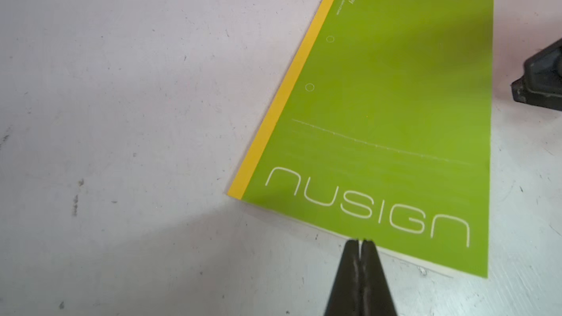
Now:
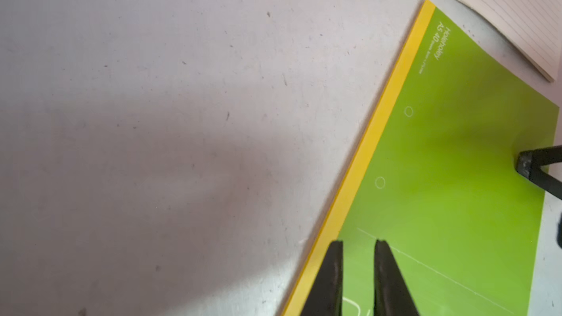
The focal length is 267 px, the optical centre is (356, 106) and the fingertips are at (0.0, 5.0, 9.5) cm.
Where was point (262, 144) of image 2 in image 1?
[212, 73]
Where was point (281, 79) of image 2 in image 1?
[224, 33]
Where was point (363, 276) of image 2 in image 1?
[302, 153]
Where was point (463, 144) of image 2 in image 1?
[388, 55]
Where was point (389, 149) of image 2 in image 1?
[317, 65]
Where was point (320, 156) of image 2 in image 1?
[260, 79]
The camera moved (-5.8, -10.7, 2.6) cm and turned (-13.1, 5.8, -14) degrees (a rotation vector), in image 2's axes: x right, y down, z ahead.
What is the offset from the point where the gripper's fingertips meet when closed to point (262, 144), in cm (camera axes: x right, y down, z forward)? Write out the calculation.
In image 1: (212, 73)
Lens distortion: small
Corrected for the turn = (212, 73) rotated by (13.1, -5.8, 14) degrees = (185, -39)
Parallax in y = -39 - 144 = -183 px
Pixels from centre = -39 - 106 = -145 px
Depth = (focal length * move down - pixels from centre * move ahead) / parallax = (267 * (-10.7) - (-145) * 2.6) / (-183) = (-2856.9 - (-377)) / (-183) = -2479.9 / (-183) = 13.6 cm
Right of the camera = (x - centre x) * depth / focal length = (262 - 356) * 13.6 / 267 = -4.8 cm
Down from the camera = (y - centre y) * depth / focal length = (144 - 106) * 13.6 / 267 = 1.9 cm
Offset = (right, down, depth) - fingertips = (-4.8, 1.9, 13.6) - (0.0, 5.0, 9.5) = (-4.8, -3.1, 4.1) cm
Would the fingertips close on that exact spot? no
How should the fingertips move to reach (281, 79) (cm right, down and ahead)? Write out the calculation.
In image 1: (224, 33)
Lens distortion: small
Corrected for the turn = (224, 33) rotated by (13.1, -5.8, 14) degrees = (205, -85)
Parallax in y = -85 - 79 = -164 px
Pixels from centre = -85 - 106 = -191 px
Depth = (focal length * move down - pixels from centre * move ahead) / parallax = (267 * (-10.7) - (-191) * 2.6) / (-164) = (-2856.9 - (-496.6)) / (-164) = -2360.3 / (-164) = 14.4 cm
Right of the camera = (x - centre x) * depth / focal length = (281 - 356) * 14.4 / 267 = -4.0 cm
Down from the camera = (y - centre y) * depth / focal length = (79 - 106) * 14.4 / 267 = -1.5 cm
Offset = (right, down, depth) - fingertips = (-4.0, -1.5, 14.4) - (0.0, 5.0, 9.5) = (-4.0, -6.5, 4.9) cm
Would the fingertips close on that exact spot? no
